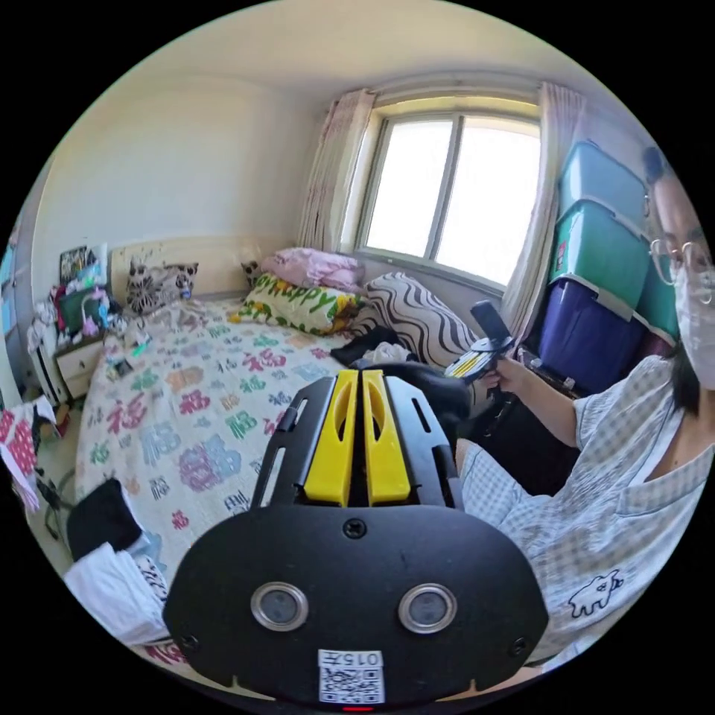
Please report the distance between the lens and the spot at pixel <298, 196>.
about 188.6 centimetres
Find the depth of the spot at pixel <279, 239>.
about 203.8 centimetres
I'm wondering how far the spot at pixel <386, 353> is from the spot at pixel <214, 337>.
about 103.6 centimetres
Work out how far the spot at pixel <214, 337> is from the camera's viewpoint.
about 109.5 centimetres
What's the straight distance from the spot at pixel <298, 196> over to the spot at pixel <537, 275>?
about 245.6 centimetres
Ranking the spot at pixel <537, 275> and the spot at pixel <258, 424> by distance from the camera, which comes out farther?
the spot at pixel <537, 275>
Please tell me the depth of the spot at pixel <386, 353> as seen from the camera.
about 98.8 centimetres
